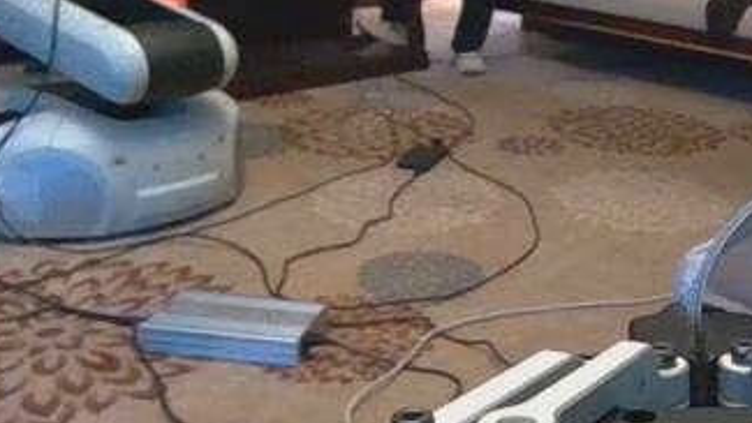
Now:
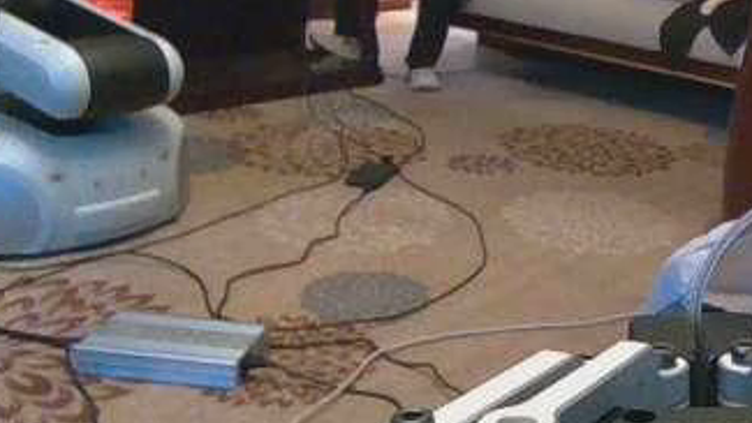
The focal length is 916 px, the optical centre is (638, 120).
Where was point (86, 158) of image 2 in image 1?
[146, 142]
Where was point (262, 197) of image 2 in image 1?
[316, 180]
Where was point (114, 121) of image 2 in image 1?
[171, 106]
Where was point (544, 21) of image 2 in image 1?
[589, 3]
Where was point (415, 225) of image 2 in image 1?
[467, 206]
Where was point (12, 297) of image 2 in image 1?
[80, 277]
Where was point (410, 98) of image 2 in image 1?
[457, 81]
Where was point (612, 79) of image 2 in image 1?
[657, 61]
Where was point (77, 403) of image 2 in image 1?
[145, 380]
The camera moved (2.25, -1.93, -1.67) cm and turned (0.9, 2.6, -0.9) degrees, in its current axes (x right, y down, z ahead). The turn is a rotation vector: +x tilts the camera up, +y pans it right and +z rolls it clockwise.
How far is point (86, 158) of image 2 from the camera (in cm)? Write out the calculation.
Match in image 1: (146, 142)
Lens distortion: small
With the camera's turn undone = (146, 142) rotated by (-0.9, -2.6, 0.9) degrees = (90, 149)
Disparity in y = 149 - 158 = -9 px, too small to triangulate
Depth ≈ 178.1 cm
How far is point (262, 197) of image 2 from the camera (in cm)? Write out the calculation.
Match in image 1: (316, 180)
Lens distortion: small
With the camera's turn undone = (316, 180) rotated by (-0.9, -2.6, 0.9) degrees = (267, 190)
Disparity in y = 190 - 197 = -7 px, too small to triangulate
Depth ≈ 222.7 cm
